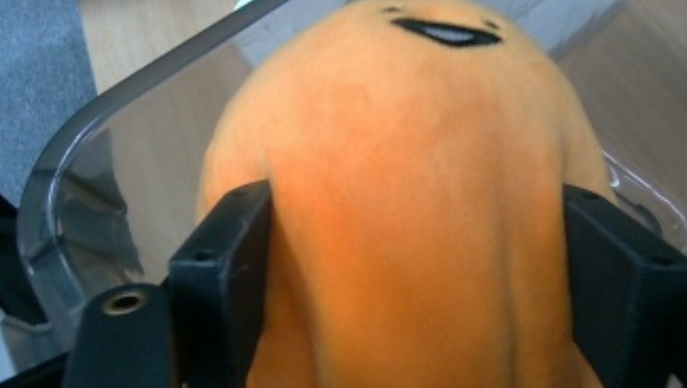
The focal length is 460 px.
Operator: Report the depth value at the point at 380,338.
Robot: The point at 380,338 sits about 3.5 inches away.
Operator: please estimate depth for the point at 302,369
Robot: The depth is 3.6 inches.
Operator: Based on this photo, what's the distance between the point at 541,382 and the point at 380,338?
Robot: approx 1.4 inches
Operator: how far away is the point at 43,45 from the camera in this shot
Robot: Its depth is about 50.1 inches.
